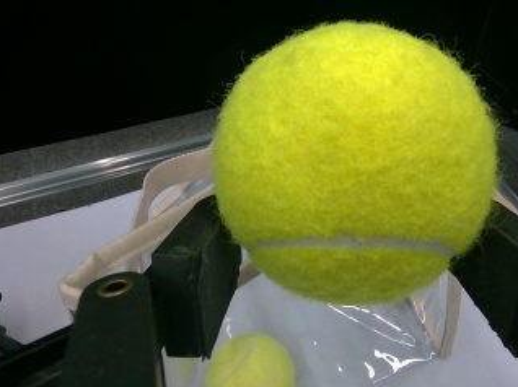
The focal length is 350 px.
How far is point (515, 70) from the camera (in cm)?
140.5
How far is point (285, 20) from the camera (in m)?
1.130
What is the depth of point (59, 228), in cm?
36.3
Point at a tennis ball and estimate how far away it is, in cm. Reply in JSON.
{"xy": [250, 363], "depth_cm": 24.6}
